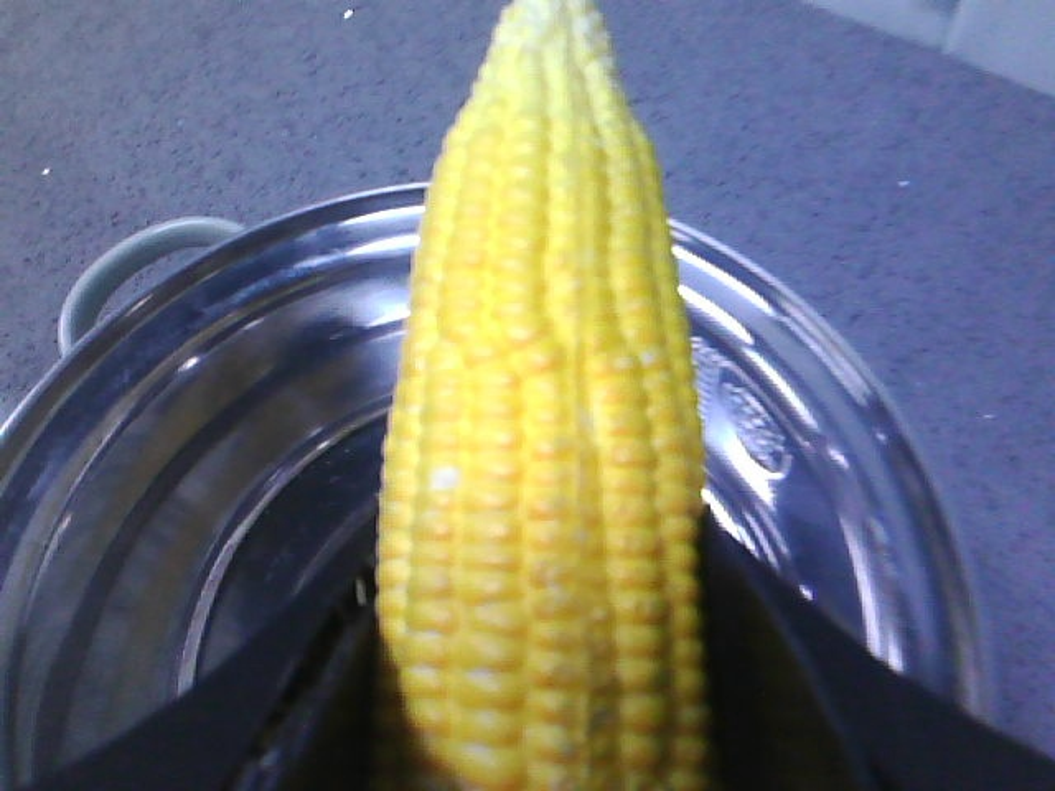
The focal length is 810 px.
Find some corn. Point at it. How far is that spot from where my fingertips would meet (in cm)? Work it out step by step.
Where the fingertips would meet: pixel (543, 599), depth ~ 11.7 cm
Corn: pixel (539, 592), depth ~ 8.4 cm
Forward = object depth - fingertip depth = 8.4 - 11.7 = -3.3 cm
Right of the fingertips ~ -0.1 cm
Down from the fingertips ~ -1.0 cm
Distance = sqrt(forward**2 + right**2 + down**2) = sqrt((-3.3)**2 + (-0.1)**2 + (-1.0)**2) = 3.4 cm
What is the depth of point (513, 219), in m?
0.102
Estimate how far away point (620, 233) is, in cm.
10.5
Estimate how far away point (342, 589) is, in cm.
8.7
